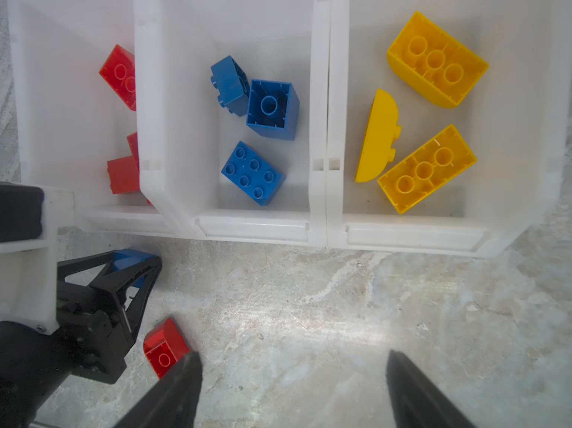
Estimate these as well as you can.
(1) If you rotated the image a half turn, which side of the red lego at [117, 69] would the yellow lego at [430, 61] be on, left or right?
Solution: left
(2) Counting sideways only, which of the yellow lego at [430, 61] or the red lego at [117, 69] sits farther from the right side of the frame?
Solution: the red lego
(3) Zoomed in at the bottom of this image and scrolling up, which of the studded blue brick at [247, 169] or the red lego at [117, 69] comes into view first?
Solution: the studded blue brick
